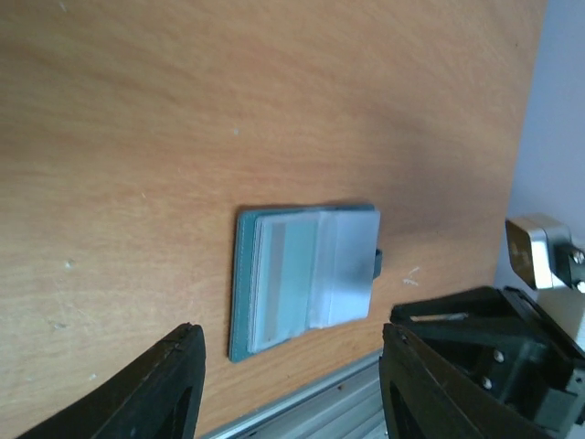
> Where along the depth axis is the spot at pixel (x=269, y=191), counting from the camera?
(A) 2 inches (B) 10 inches (C) 3 inches (D) 6 inches
B
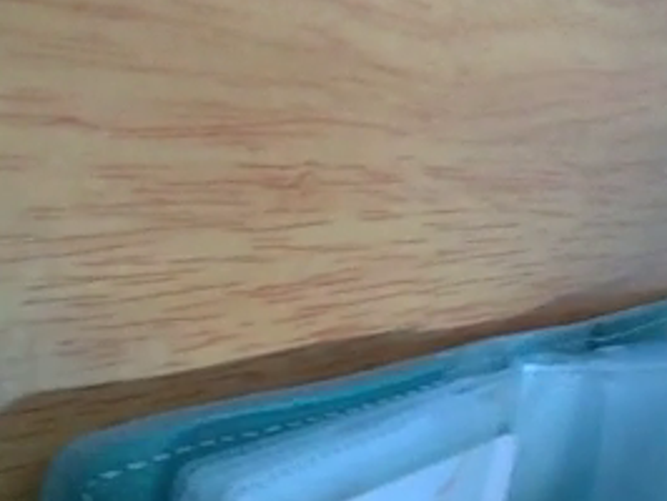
> Where along the depth axis is the spot at pixel (x=447, y=46), counting from the camera?
(A) 2 inches (B) 5 inches
B
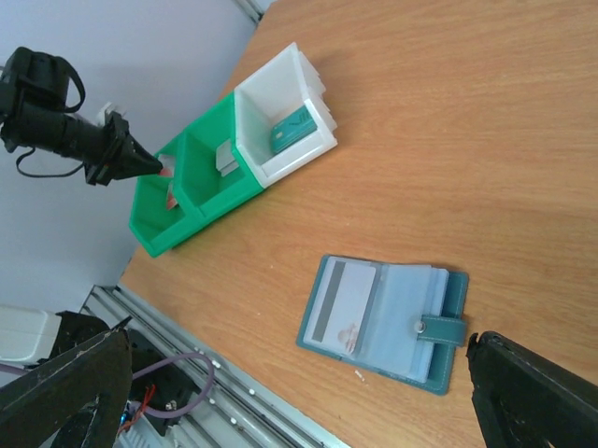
> Where along the depth axis is the spot at pixel (x=106, y=33), counting from the camera?
(A) 27 inches (B) 47 inches
A
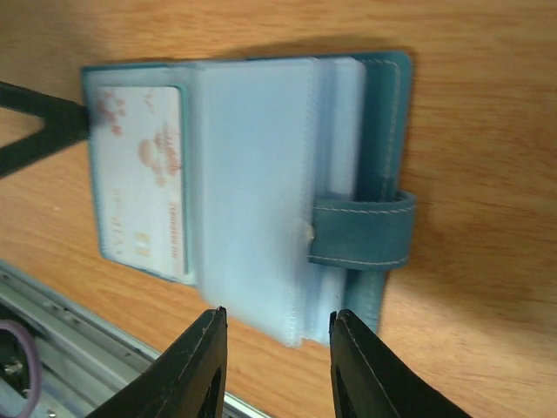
> Where along the depth axis is the spot at pixel (x=481, y=258), counting from the camera?
(A) 8 inches (B) 4 inches (C) 15 inches
B
